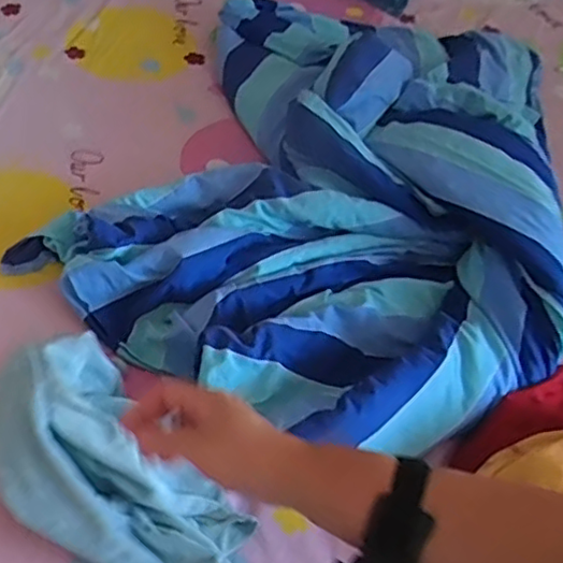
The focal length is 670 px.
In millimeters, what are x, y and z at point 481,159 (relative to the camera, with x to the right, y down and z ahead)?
(331, -202, 1208)

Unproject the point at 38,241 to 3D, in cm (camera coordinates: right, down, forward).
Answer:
(-40.2, -6.7, 107.8)

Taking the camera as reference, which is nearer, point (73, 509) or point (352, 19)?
point (73, 509)

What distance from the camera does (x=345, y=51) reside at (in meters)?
1.358

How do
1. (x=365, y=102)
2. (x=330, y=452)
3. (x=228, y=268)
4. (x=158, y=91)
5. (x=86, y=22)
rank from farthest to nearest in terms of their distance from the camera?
(x=86, y=22), (x=158, y=91), (x=365, y=102), (x=228, y=268), (x=330, y=452)

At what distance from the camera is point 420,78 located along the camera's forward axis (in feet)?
4.968

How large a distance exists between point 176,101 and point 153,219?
18.33 inches

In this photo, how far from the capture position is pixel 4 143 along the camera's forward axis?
1311 millimetres

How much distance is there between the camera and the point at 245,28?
154.4 cm

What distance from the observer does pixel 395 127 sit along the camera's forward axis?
1.304 m

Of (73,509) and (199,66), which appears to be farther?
(199,66)

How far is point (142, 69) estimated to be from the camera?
62.56 inches

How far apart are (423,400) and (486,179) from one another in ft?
1.394

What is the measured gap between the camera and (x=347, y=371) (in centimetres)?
102.0

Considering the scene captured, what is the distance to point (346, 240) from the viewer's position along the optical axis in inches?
46.02

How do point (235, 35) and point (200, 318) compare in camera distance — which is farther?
point (235, 35)

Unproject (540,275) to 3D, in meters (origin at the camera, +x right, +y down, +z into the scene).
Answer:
(0.388, -0.006, 1.085)

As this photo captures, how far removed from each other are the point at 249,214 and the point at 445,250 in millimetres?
345

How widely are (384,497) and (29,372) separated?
19.77 inches

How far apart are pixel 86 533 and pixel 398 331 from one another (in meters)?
0.566

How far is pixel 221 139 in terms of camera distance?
1386 mm

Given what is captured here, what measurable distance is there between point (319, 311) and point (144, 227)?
12.27 inches

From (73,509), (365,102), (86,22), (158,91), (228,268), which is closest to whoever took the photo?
(73,509)
